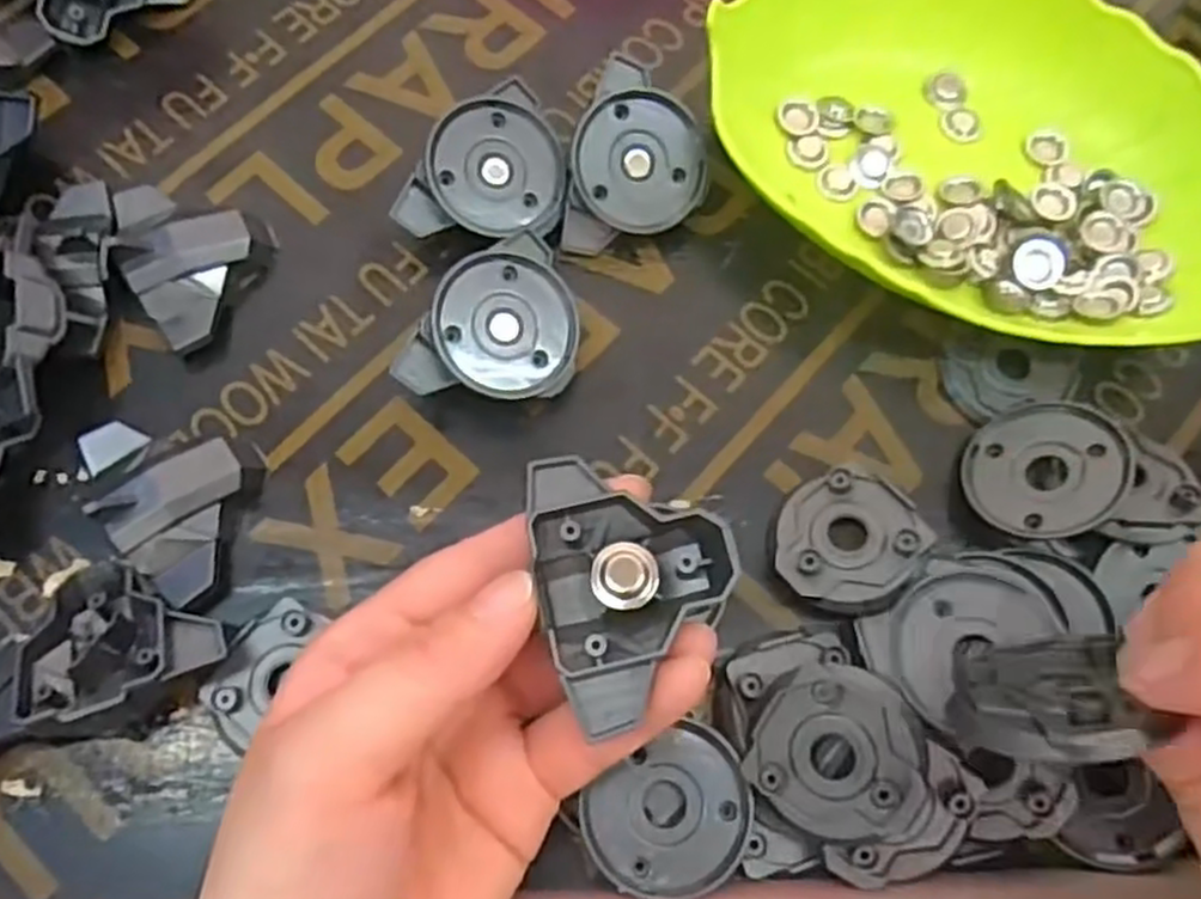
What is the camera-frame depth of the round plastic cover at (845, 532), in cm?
24.6
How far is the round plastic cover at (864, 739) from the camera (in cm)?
21.2
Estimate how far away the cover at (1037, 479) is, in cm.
24.8
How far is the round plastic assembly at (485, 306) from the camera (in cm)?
26.0
